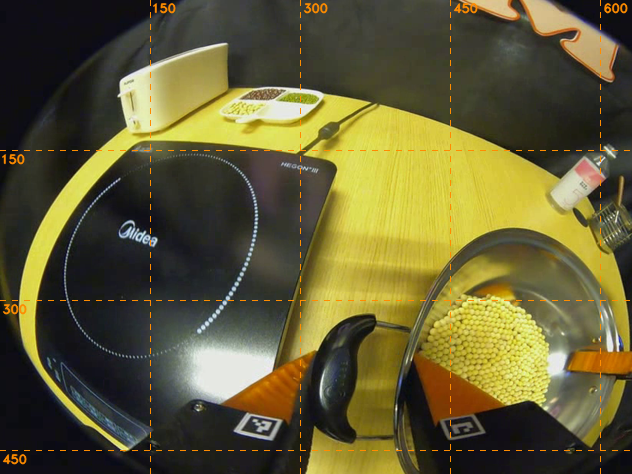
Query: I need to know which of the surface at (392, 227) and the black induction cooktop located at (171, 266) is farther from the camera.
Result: the surface at (392, 227)
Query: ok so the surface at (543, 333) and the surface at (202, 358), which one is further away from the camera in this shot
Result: the surface at (543, 333)
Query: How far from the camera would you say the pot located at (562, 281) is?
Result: 141 mm
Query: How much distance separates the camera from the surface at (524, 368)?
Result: 130 mm
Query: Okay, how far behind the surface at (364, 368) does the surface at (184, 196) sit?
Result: 26 mm
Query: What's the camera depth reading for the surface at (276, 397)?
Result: 86 mm
